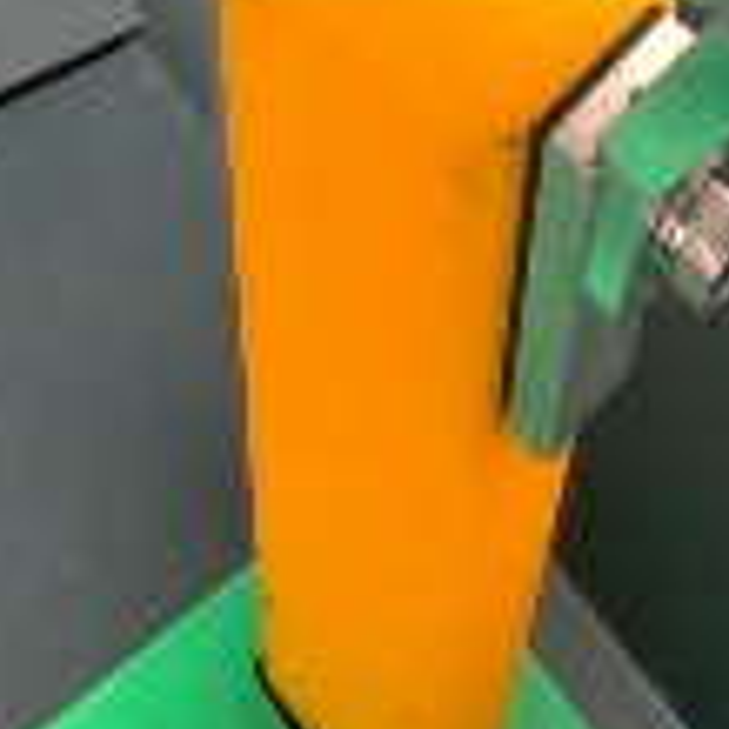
(1) Assess if pixel <210, 558> is at a larger distance from the camera than pixel <183, 290>. True or false?
Solution: false
(2) depth of pixel <632, 170>
Use cm.
Solution: 10.5
(3) hey which is further back, pixel <464, 110> or pixel <397, 712>
Solution: pixel <397, 712>
(4) What depth does the camera see pixel <384, 585> at, in cm?
Solution: 17.5
(5) I'm wondering how far pixel <384, 585> is from pixel <210, 558>. Use cm.
Solution: 15.1
(6) What's the depth of pixel <277, 591> in this frame, in cm?
Solution: 21.2
(7) Pixel <464, 110> to pixel <277, 591>, how far, in cm?
Solution: 11.6
